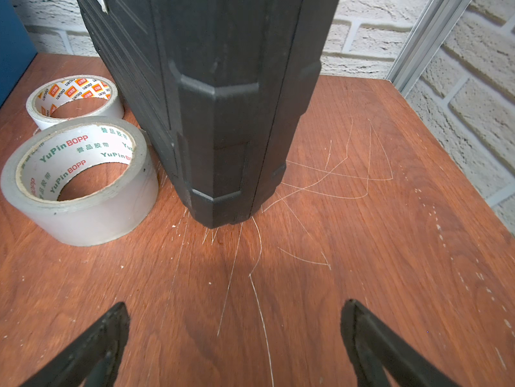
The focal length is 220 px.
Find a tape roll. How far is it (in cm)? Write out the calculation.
Location: (84, 143)
Endpoints: (59, 124), (100, 243)
Apparent span = sqrt((100 - 59)^2 + (243 - 124)^2) = 126 px
Actual span: about 10.0 cm
Distance from the camera = focal length * actual span / apparent span = 220 * 10.0 / 126 = 17.5 cm
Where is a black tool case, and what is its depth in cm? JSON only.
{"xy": [214, 66], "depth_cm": 7.7}
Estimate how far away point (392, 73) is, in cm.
40.2
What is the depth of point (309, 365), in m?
0.134
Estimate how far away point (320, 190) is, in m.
0.217
